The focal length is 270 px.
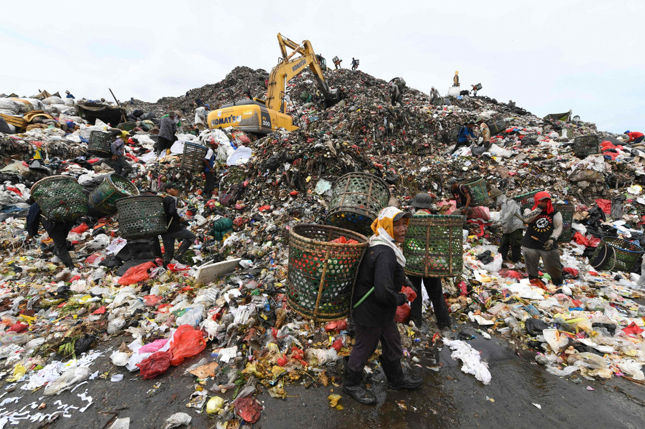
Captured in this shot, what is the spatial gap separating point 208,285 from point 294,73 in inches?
371

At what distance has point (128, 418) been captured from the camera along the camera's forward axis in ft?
6.59

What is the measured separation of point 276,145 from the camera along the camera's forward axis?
659cm

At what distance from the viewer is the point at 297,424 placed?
205cm

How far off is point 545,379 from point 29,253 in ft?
25.3

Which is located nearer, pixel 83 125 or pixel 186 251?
pixel 186 251

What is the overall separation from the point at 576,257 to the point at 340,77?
18.4 meters

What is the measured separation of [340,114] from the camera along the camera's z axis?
11.3m

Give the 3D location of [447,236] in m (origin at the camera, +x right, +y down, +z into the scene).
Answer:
(1.46, 0.25, 3.17)

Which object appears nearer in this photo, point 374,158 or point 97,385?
point 97,385

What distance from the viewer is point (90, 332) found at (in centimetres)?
303

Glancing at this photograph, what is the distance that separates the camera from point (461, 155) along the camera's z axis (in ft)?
29.6

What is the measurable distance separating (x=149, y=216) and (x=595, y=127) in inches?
667

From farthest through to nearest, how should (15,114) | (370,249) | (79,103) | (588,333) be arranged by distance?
1. (79,103)
2. (15,114)
3. (588,333)
4. (370,249)

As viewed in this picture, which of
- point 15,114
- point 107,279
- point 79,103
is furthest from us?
point 79,103

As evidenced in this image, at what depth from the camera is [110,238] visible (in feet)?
17.4

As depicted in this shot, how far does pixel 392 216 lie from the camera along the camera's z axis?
211 centimetres

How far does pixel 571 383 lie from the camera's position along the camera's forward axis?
2427 millimetres

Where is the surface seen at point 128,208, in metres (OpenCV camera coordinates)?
(-2.99, -0.09, 4.24)

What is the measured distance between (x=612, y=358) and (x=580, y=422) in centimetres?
106

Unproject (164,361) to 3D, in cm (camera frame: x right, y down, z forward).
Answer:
(-146, 136, 254)

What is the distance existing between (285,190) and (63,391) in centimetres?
448

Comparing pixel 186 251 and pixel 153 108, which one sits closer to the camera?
pixel 186 251
